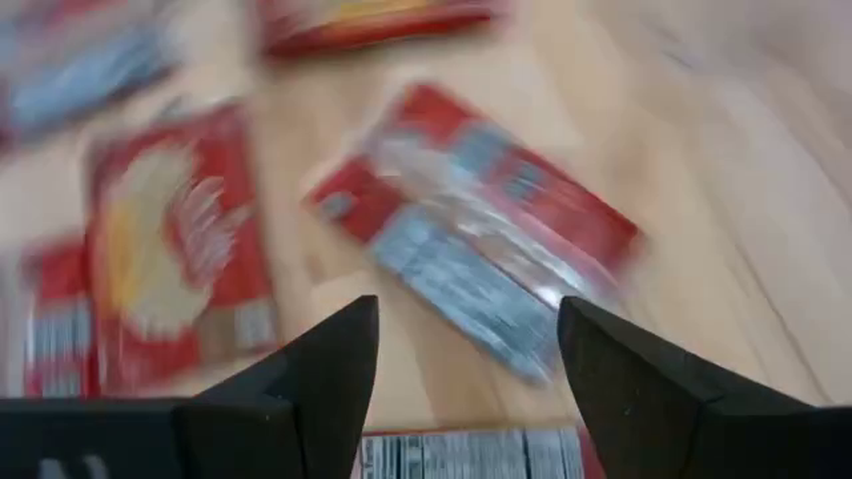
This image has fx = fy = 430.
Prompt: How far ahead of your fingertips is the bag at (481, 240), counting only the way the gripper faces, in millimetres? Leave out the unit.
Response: 126

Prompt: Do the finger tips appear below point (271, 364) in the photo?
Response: no

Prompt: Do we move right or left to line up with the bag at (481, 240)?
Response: right

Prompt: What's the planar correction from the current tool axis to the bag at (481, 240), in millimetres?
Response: 19 right, then 27 down

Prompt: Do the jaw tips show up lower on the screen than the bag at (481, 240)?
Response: yes

